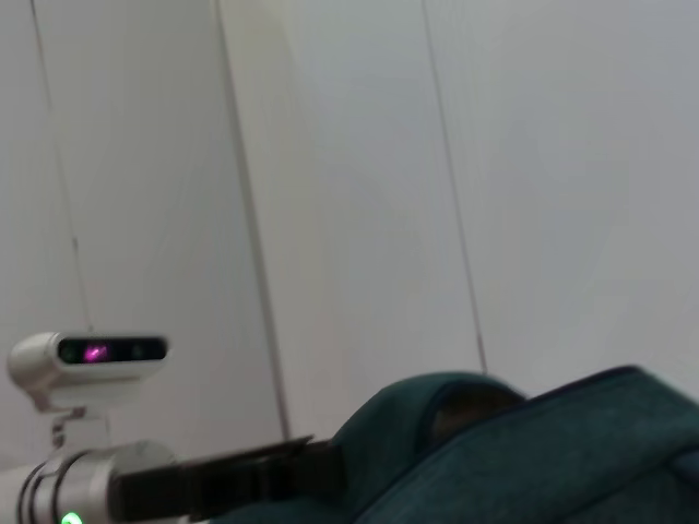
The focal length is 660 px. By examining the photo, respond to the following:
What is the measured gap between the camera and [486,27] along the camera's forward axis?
65.0cm

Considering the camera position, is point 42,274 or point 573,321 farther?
point 42,274

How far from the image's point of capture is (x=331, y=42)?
0.937 m

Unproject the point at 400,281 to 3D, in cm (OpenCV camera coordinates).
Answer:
(5.8, 2.2, 87.2)

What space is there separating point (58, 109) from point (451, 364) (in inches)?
39.27

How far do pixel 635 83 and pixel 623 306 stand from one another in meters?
0.181

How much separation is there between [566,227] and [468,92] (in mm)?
187

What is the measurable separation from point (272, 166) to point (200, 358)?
443 mm

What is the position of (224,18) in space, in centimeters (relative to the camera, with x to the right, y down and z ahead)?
(-27.1, -50.5, 136.4)

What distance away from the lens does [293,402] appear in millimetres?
1341

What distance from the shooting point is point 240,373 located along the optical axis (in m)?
1.403

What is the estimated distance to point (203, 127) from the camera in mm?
1417

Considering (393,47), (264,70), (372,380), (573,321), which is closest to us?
(573,321)

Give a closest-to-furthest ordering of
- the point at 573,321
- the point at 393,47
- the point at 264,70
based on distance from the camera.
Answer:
the point at 573,321 < the point at 393,47 < the point at 264,70

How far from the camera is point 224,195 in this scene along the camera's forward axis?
1.418 meters

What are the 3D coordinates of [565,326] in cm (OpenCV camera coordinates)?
(19.5, 5.8, 62.1)

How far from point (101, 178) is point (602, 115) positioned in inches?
42.74

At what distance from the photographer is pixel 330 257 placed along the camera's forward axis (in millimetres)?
1060

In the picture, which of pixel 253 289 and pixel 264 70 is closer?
pixel 264 70

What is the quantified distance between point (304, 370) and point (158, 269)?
0.385m

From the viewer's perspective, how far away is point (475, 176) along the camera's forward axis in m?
0.699

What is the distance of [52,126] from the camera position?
52.66 inches

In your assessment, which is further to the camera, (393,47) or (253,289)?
(253,289)
